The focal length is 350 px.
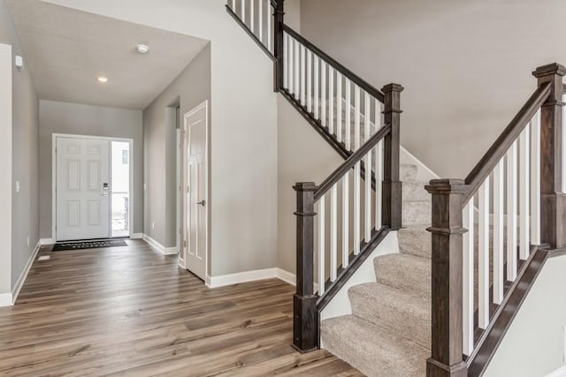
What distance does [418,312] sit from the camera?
198 cm

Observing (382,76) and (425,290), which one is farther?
(382,76)

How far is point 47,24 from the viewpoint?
3.42 m

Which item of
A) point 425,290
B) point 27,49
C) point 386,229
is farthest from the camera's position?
point 27,49

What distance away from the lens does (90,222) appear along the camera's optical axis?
270 inches

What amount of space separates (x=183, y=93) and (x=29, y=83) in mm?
2060

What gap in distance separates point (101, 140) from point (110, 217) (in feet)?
5.06

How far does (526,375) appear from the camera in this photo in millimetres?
1718

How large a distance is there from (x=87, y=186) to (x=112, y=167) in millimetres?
618

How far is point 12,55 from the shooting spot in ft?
10.8

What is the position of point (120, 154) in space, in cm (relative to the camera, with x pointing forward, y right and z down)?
(737, -343, -71)

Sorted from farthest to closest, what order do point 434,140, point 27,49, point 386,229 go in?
point 27,49
point 434,140
point 386,229

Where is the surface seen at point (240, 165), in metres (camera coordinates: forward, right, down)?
(3.87, -0.48, -0.26)

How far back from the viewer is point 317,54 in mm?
3438

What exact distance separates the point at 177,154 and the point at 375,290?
4.12 metres

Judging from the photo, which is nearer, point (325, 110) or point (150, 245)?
point (325, 110)

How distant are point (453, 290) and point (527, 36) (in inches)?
91.0

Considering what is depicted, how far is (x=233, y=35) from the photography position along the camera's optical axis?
3857mm

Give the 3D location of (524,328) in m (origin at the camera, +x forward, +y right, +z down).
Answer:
(1.70, 1.18, 0.69)

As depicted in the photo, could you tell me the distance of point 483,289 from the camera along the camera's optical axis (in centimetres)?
165

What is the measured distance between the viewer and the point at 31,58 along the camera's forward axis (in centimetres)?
428

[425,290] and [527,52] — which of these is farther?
[527,52]

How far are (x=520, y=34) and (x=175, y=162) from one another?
464 centimetres
